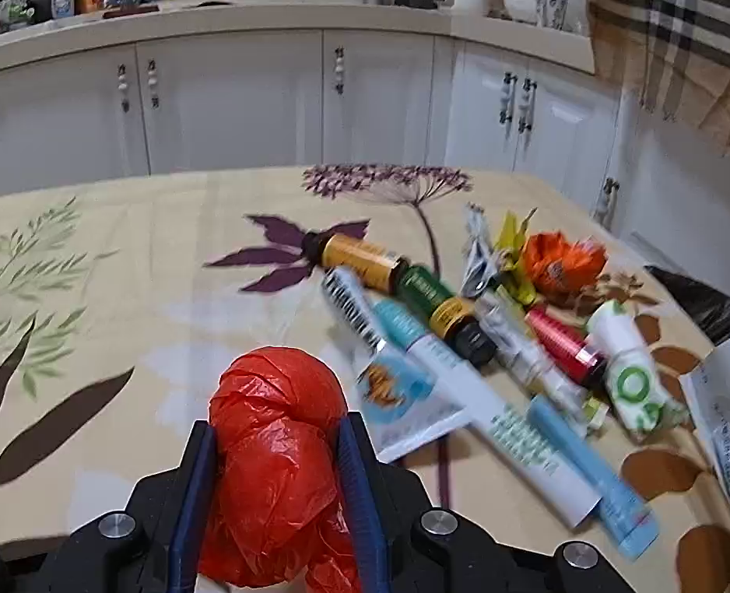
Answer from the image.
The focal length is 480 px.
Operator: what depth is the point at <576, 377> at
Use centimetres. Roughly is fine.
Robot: 22 cm.
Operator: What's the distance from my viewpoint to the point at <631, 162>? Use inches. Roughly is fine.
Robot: 27 in.
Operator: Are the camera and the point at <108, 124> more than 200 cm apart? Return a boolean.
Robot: False
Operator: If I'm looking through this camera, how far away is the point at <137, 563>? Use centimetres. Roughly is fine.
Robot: 6 cm.
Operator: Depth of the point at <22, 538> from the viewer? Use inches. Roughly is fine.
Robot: 5 in.
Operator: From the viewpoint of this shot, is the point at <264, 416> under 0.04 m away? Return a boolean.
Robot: False
